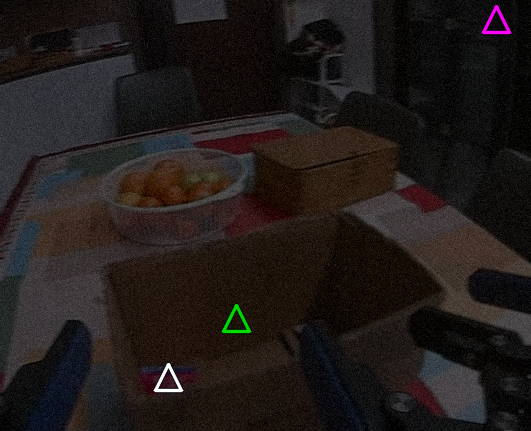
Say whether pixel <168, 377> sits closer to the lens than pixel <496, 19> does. Yes
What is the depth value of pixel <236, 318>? Roughly 37.2 cm
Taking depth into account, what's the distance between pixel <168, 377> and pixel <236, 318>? Roughly 8.9 cm
